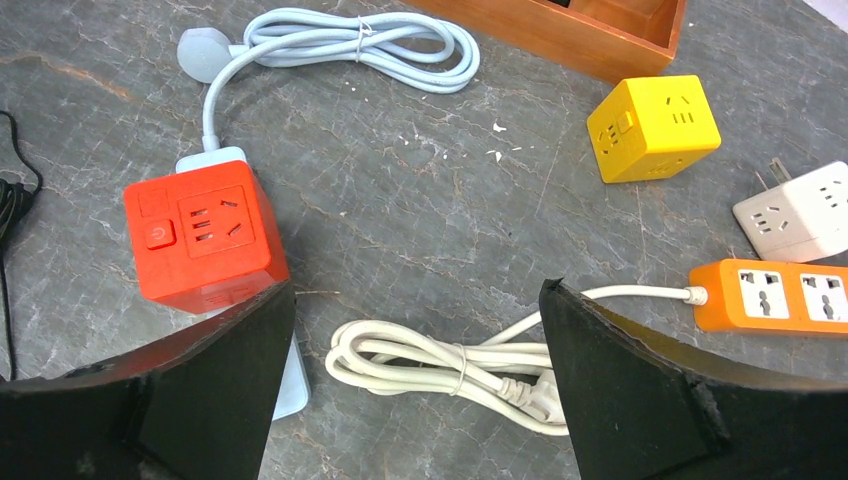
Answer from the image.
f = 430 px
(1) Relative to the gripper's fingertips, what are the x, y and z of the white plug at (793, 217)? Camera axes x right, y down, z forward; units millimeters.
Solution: (266, -34, 155)
